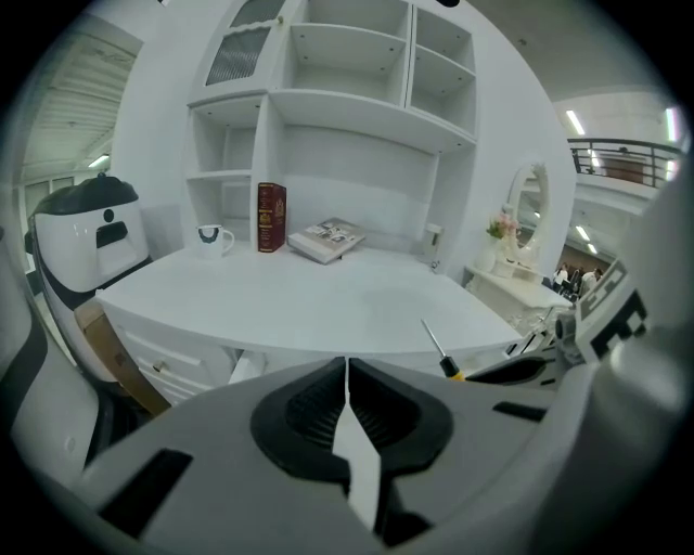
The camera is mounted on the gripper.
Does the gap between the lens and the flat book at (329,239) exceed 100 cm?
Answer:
no
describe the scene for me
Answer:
A fisheye wrist view looks over a gripper at a white desk with a shelved hutch, holding a mug, an upright dark red book and another book lying flat. To the right is a white vanity with an oval mirror and flowers, and a black and white robot-like machine stands on the left. The background looks like a large indoor space with ceiling lights and an upper-level railing.
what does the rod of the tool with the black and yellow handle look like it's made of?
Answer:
metal
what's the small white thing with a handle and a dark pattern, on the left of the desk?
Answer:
a mug
